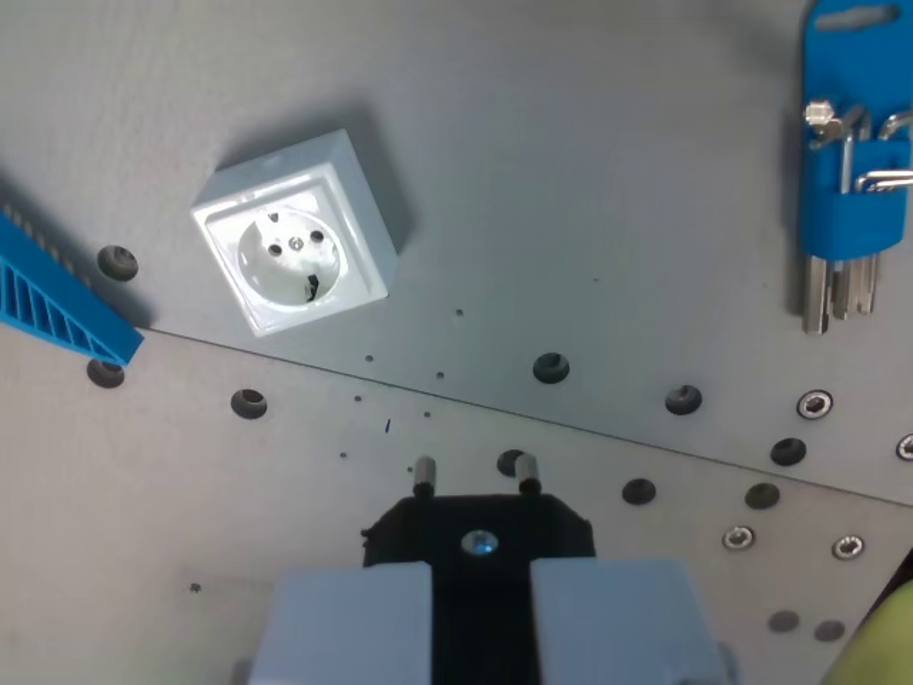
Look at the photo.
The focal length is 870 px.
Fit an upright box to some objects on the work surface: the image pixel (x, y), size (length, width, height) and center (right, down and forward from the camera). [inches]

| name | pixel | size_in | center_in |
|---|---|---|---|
| white power socket | [298, 234] | [2.5, 2.4, 2.0] | [-2.5, -1.9, 14.5] |

